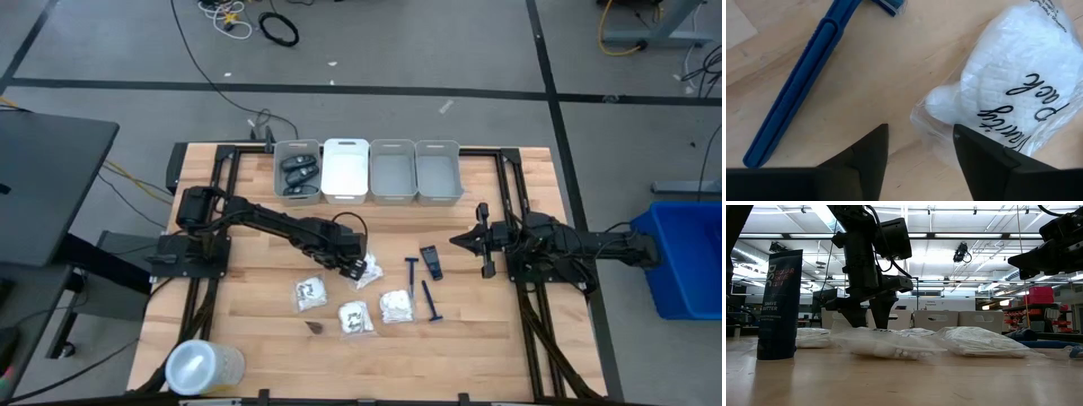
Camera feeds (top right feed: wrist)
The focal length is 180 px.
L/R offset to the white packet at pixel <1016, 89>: right 0.046 metres
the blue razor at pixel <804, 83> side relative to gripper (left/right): left
